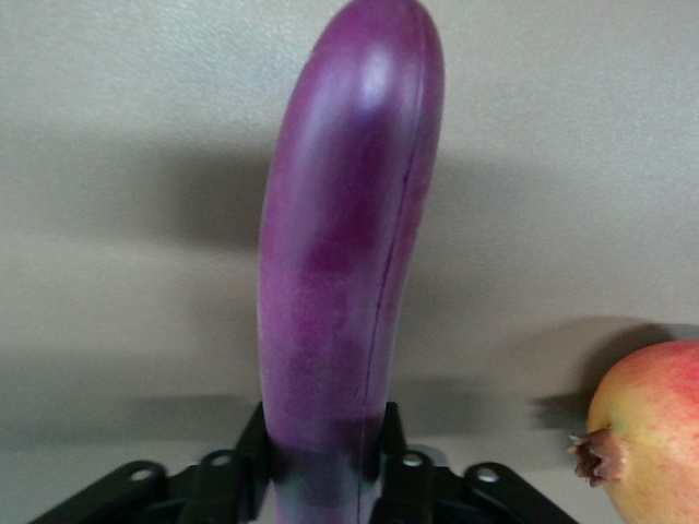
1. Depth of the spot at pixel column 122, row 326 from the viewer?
0.141 metres
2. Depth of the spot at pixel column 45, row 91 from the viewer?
0.116 metres
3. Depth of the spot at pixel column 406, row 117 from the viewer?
0.086 metres
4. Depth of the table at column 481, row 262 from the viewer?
0.152 metres
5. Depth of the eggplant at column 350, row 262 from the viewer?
0.098 metres
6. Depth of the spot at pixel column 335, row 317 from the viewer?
0.104 metres
